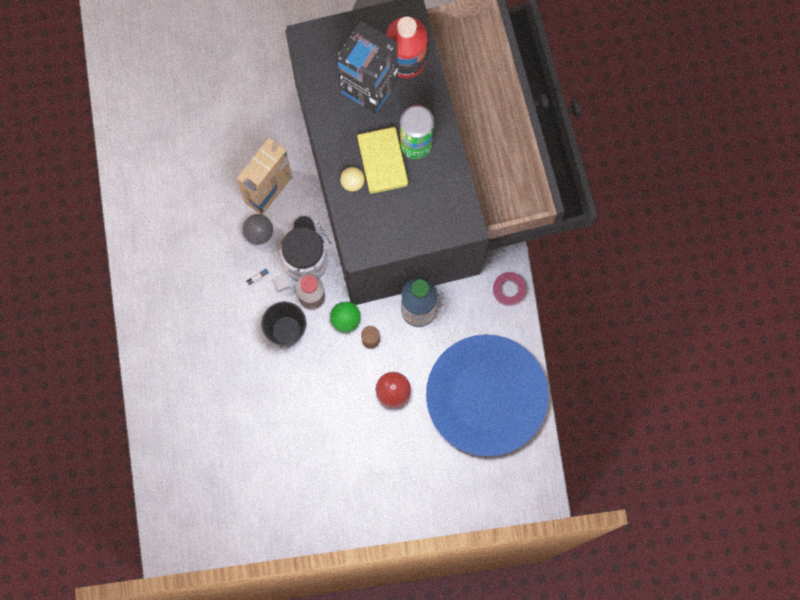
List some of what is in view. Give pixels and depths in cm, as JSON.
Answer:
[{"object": "box", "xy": [265, 176], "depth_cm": 286.6}, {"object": "sponge", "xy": [382, 160], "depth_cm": 273.3}]

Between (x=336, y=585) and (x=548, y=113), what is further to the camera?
(x=336, y=585)

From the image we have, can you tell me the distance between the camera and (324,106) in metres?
2.78

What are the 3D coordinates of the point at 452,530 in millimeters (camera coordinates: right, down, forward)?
(93, 408, 2924)

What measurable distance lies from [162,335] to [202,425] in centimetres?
18.1

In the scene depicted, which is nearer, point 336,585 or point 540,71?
point 540,71

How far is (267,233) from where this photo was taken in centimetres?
298.1

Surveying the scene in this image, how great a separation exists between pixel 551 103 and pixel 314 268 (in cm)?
50.9

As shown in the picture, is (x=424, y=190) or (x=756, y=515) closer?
(x=424, y=190)

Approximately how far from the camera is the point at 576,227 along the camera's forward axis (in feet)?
9.56

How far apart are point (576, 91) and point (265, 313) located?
1330 mm

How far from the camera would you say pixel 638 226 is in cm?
388.6

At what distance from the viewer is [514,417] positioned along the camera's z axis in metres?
2.96

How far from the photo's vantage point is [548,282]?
12.662ft

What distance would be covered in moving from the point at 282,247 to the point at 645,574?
133.5 centimetres

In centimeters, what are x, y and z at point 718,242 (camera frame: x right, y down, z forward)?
(74.8, -13.5, 387.9)

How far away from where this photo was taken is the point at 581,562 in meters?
3.73

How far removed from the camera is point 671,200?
12.791 ft
